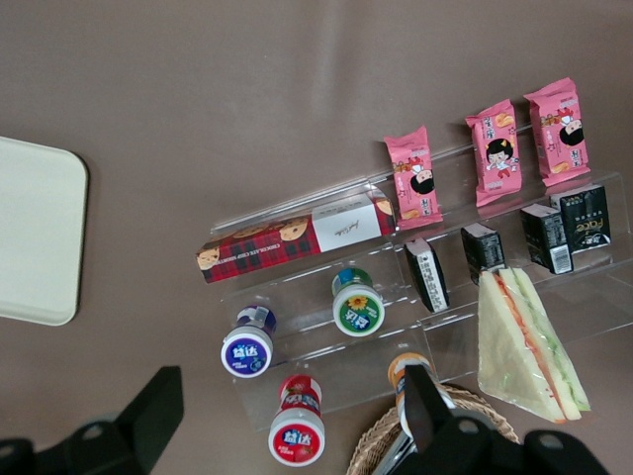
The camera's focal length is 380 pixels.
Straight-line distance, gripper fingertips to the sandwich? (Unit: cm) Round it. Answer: 29 cm
